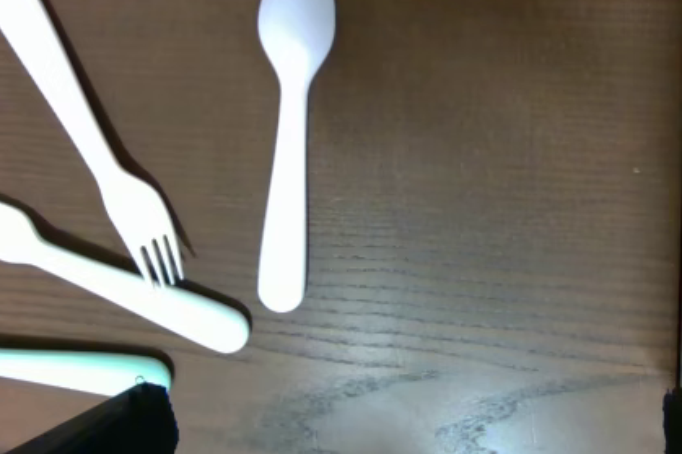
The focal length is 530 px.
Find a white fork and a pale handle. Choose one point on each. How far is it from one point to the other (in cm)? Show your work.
White fork: at (135, 207), depth ≈ 24.1 cm
Pale handle: at (12, 0), depth ≈ 22.8 cm
Difference in the image plane ≈ 10.2 cm
Depth difference = 24.1 − 22.8 = 1.3 cm
Distance = √(difference in the image plane² + depth difference²) = √(10.2² + 1.3²) = 10.3 cm
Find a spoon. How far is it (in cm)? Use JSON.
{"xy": [103, 373], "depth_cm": 25.3}
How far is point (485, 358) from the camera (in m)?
0.256
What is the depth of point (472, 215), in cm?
24.7
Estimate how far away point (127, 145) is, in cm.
24.3
